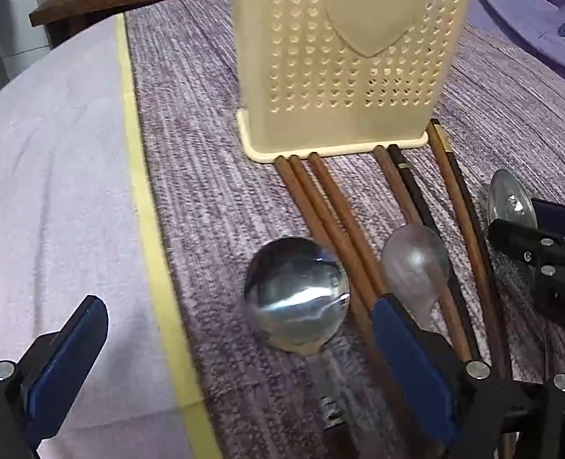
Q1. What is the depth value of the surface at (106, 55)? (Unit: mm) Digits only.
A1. 301

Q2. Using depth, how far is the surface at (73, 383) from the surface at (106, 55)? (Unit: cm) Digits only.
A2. 34.3

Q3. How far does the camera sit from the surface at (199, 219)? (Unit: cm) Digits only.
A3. 18.2

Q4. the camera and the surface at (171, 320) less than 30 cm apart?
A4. Yes

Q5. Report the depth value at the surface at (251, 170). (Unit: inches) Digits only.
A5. 8.1

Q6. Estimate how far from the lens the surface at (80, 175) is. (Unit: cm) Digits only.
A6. 19.7

